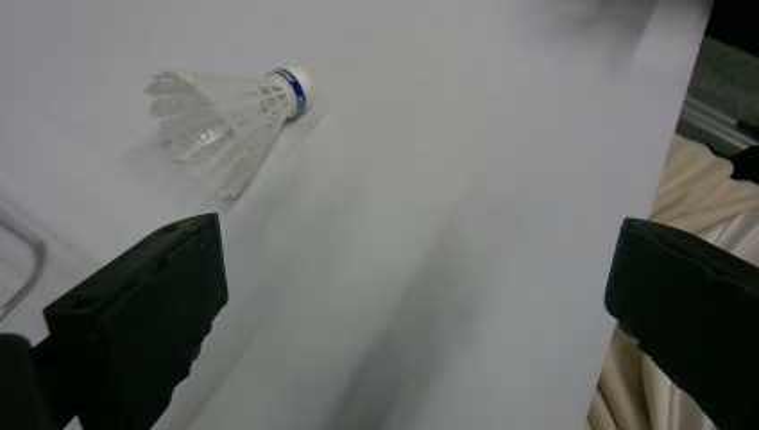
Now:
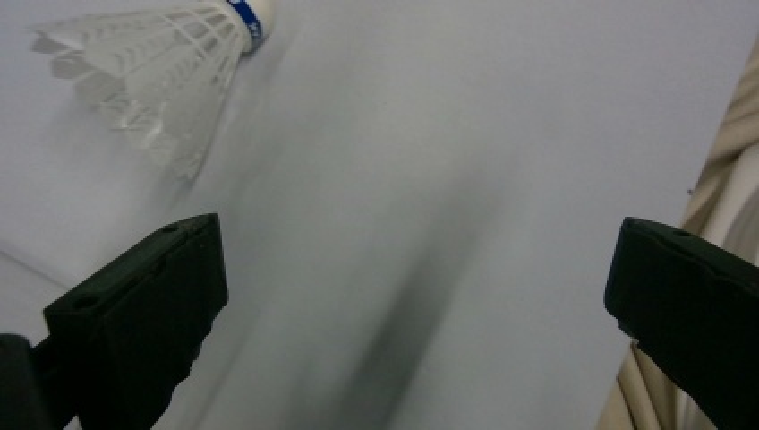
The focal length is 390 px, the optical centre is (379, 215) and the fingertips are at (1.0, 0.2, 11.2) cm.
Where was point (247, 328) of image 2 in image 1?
[252, 334]
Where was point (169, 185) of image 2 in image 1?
[211, 205]
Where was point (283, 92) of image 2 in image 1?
[314, 148]
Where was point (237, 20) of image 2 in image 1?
[290, 92]
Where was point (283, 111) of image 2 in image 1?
[312, 162]
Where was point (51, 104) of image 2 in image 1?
[135, 137]
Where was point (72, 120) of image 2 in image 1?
[146, 152]
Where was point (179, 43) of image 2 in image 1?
[248, 98]
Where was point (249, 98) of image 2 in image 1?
[287, 151]
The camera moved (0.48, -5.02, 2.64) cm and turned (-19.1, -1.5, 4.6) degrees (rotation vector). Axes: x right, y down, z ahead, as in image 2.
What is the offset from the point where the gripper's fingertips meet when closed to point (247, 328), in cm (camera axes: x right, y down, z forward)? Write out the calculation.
Same point in image 1: (252, 334)
Lens distortion: small
With the camera's turn undone = (252, 334) rotated by (19.1, 1.5, -4.6) degrees = (273, 209)
Parallax in y = 209 - 328 = -119 px
Pixels from centre = 209 - 215 = -6 px
Depth = (focal length * move down - pixels from centre * move ahead) / parallax = (390 * (-5.02) - (-6) * 2.64) / (-119) = (-1957.8 - (-15.84)) / (-119) = -1941.96 / (-119) = 16.3 cm
Right of the camera = (x - centre x) * depth / focal length = (247 - 379) * 16.3 / 390 = -5.5 cm
Down from the camera = (y - centre y) * depth / focal length = (328 - 215) * 16.3 / 390 = 4.7 cm
Offset = (right, down, depth) - fingertips = (-5.5, 4.7, 16.3) - (1.0, 0.2, 11.2) = (-6.5, 4.5, 5.1) cm
Is that point where the fingertips would close? no
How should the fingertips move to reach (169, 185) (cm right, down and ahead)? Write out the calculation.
Same point in image 1: (211, 205)
Lens distortion: small
With the camera's turn undone = (211, 205) rotated by (19.1, 1.5, -4.6) degrees = (208, 84)
Parallax in y = 84 - 185 = -101 px
Pixels from centre = 84 - 215 = -131 px
Depth = (focal length * move down - pixels from centre * move ahead) / parallax = (390 * (-5.02) - (-131) * 2.64) / (-101) = (-1957.8 - (-345.84)) / (-101) = -1611.96 / (-101) = 16.0 cm
Right of the camera = (x - centre x) * depth / focal length = (169 - 379) * 16.0 / 390 = -8.6 cm
Down from the camera = (y - centre y) * depth / focal length = (185 - 215) * 16.0 / 390 = -1.2 cm
Offset = (right, down, depth) - fingertips = (-8.6, -1.2, 16.0) - (1.0, 0.2, 11.2) = (-9.6, -1.4, 4.8) cm
Is that point where the fingertips would close? no
